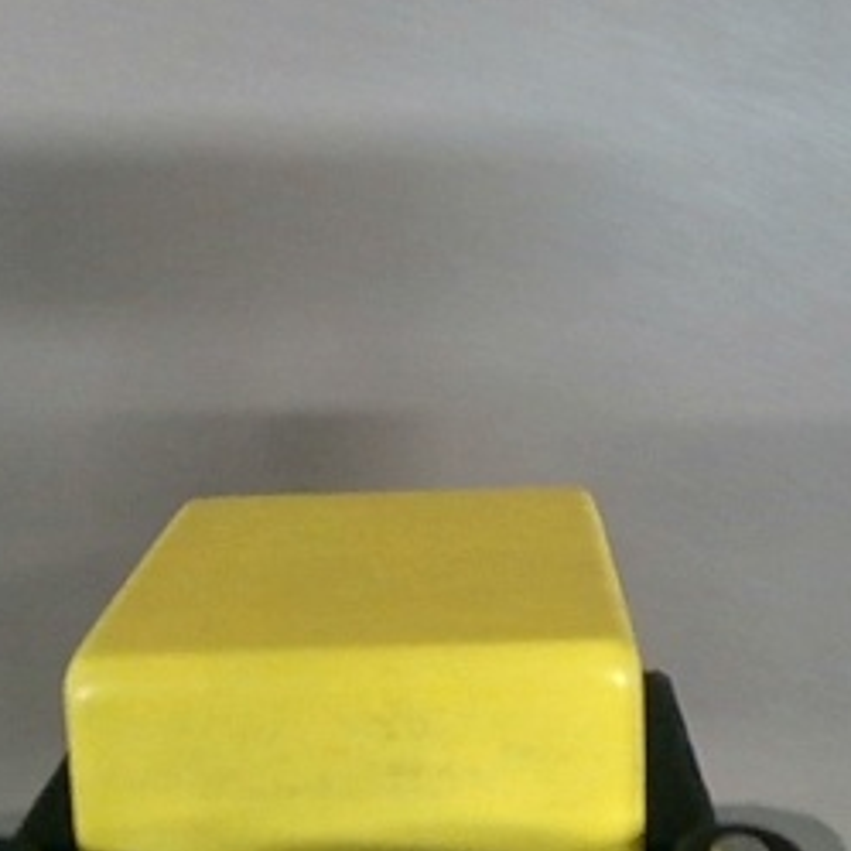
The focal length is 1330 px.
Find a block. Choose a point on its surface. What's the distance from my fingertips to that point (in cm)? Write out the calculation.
Where the fingertips would meet: at (389, 736), depth ≈ 16.4 cm
Block: at (357, 709), depth ≈ 11.4 cm
Forward = object depth − fingertip depth = 11.4 − 16.4 = -5.0 cm
Right of the fingertips ≈ 0.0 cm
Down from the fingertips ≈ -2.0 cm
Distance = √(forward² + right² + down²) = √((-5.0)² + 0.0² + (-2.0)²) = 5.4 cm
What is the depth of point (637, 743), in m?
0.117
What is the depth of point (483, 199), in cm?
23.5
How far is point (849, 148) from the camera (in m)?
0.235
